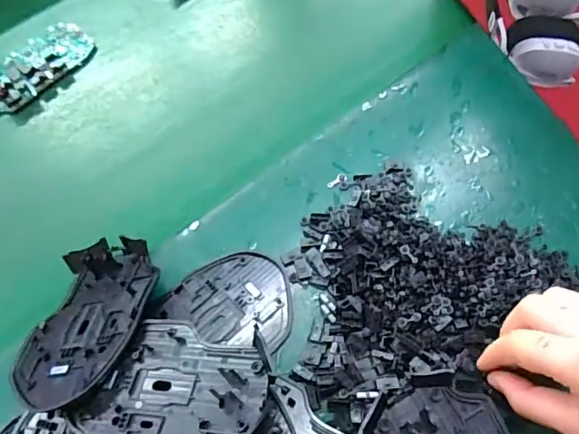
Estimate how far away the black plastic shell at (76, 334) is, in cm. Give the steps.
Endpoints: (127, 237), (44, 411)
True span ≈ 11.5 cm
Span in the image = √((127 - 44)² + (411 - 237)²) = 193 px
Focal length ≈ 510 px
Depth = focal length · true span / span in the image = 510 · 11.5 / 193 = 30.4 cm
